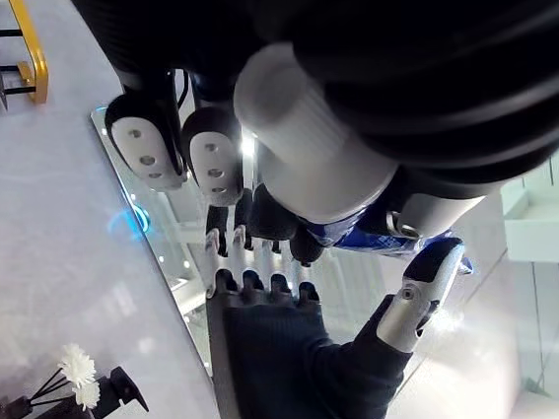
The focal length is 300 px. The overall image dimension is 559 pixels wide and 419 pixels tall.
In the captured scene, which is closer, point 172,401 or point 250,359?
point 250,359

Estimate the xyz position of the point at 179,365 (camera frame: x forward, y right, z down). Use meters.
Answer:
(0.493, -0.167, 0.261)

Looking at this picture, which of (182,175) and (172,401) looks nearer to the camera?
(182,175)

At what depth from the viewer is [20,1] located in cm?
34.4

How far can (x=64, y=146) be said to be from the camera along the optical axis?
42.2 centimetres

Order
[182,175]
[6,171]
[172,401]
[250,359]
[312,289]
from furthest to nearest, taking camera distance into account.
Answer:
[172,401] > [6,171] > [312,289] > [250,359] > [182,175]

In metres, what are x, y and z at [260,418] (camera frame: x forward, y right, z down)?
(0.125, -0.008, 0.090)

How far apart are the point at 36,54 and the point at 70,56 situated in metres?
0.097

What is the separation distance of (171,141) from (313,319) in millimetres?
124

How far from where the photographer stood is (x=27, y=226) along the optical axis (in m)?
0.390

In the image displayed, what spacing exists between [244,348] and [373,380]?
6.1 cm

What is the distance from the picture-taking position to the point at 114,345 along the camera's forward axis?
438mm

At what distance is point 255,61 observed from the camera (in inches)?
2.53

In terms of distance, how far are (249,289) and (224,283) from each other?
0.016 meters

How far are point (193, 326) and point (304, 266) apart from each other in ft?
1.331

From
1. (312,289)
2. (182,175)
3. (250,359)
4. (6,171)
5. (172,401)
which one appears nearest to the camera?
(182,175)

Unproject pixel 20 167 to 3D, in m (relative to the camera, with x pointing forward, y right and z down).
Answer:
(0.392, -0.337, -0.055)

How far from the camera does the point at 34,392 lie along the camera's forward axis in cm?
37.7

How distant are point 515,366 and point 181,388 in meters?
1.554

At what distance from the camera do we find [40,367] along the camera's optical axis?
38.4 centimetres

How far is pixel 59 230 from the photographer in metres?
0.410

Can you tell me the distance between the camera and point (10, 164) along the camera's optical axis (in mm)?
386

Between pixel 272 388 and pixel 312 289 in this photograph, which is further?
pixel 312 289
